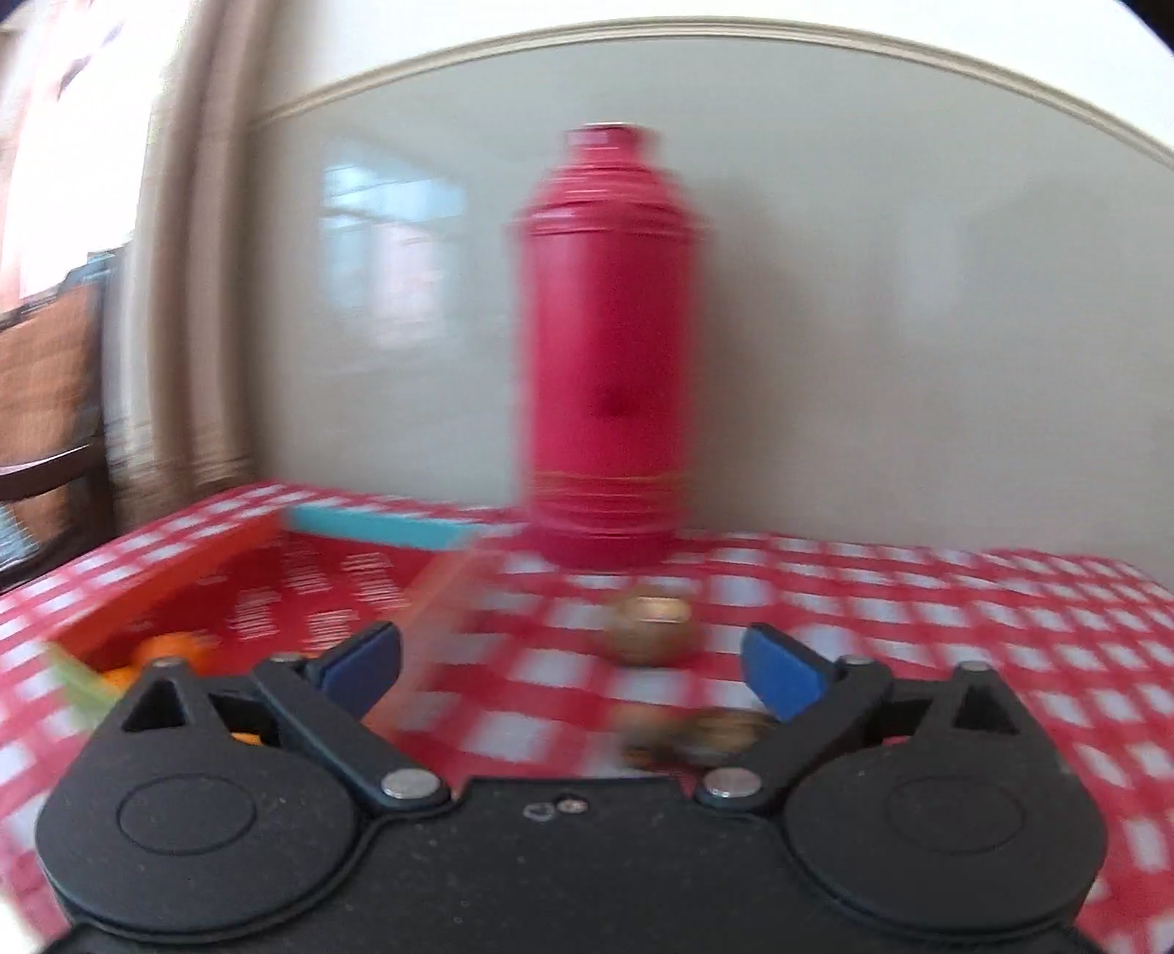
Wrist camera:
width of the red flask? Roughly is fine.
13 cm
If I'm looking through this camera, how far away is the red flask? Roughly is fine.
35 cm
